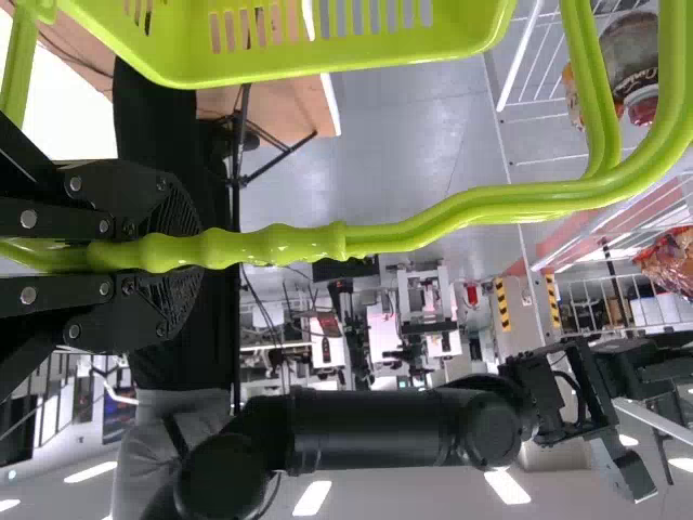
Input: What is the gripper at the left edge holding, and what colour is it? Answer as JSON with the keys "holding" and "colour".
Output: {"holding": "handle", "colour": "lime green"}
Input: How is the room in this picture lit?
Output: The room is brightly lit by white ceiling lights.
Input: How far from the camera would you say the green basket seen at x=292, y=67 is? Give it in metres.
Output: 0.346m
Input: How far from the camera would you say the surface at x=324, y=413 is? Give it in metres.
Output: 0.407m
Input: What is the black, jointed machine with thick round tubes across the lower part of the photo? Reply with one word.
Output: Robot
Input: Quick one: depth of the surface at x=468, y=208? Give it in metres.
Output: 0.163m
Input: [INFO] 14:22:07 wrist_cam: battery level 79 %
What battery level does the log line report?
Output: 79 %
Input: what depth is the surface at x=472, y=413 at
Give it in metres.
Output: 0.413m
